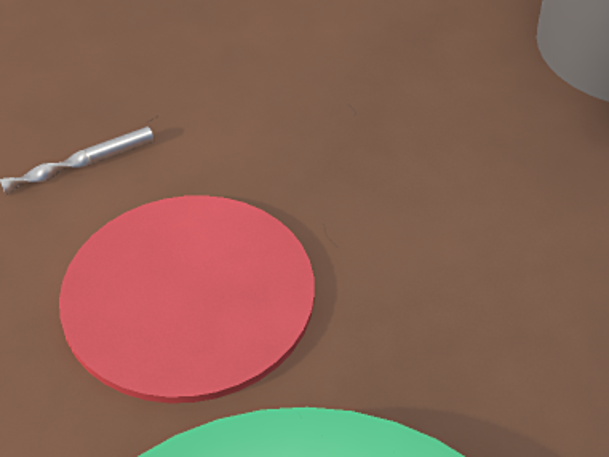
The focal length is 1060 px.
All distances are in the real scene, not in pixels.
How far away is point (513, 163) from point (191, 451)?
0.187 meters

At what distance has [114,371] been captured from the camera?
14.52 inches

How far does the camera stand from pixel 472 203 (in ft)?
1.392

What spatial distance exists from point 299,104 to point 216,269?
0.330ft

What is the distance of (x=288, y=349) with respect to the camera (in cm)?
37.4

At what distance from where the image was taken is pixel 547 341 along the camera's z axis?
14.95 inches

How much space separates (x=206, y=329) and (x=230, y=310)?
1.2 cm

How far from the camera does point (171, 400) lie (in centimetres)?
36.4

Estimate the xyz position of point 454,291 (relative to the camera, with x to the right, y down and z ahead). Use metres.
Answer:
(0.056, 0.024, 0.395)

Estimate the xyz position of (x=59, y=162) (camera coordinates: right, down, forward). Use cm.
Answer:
(-10.1, -2.8, 44.2)

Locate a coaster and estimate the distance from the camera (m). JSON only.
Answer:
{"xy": [187, 299], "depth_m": 0.389}

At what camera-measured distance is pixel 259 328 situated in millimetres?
380

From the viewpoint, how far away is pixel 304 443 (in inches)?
13.36

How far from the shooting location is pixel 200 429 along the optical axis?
0.341 metres
